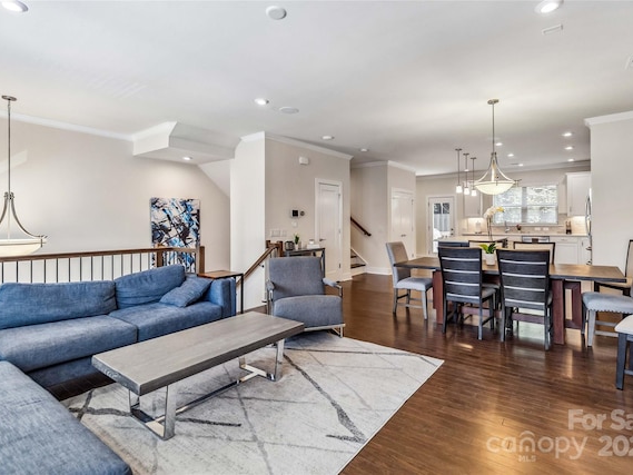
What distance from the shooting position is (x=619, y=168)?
484 cm

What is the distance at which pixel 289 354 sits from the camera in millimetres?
3494

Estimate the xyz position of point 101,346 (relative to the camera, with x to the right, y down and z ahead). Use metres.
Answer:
(-1.75, 0.89, 2.91)

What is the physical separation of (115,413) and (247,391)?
90 centimetres

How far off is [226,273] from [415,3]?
4.61 metres

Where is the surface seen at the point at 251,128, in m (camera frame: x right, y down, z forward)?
(-1.03, -1.74, 5.66)

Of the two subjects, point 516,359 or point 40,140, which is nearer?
point 516,359

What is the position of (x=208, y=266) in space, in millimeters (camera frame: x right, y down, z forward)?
(-2402, 648, 7914)

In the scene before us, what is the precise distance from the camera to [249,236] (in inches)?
247

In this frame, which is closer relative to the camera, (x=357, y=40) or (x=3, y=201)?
(x=357, y=40)

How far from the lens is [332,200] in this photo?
7.38 m

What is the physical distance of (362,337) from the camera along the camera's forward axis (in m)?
3.97

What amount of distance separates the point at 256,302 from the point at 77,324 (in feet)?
10.5

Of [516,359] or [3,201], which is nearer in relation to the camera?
[516,359]

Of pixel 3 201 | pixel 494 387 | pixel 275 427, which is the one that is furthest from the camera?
pixel 3 201

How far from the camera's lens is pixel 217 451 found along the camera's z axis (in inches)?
79.8

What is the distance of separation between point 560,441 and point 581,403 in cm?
59

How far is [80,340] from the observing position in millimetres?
2808

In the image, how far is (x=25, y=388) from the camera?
1.93 m

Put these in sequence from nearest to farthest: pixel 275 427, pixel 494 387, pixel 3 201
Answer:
pixel 275 427 < pixel 494 387 < pixel 3 201

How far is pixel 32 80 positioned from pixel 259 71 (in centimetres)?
244

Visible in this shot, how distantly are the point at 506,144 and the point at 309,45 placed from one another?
209 inches

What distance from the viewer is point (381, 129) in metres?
5.69
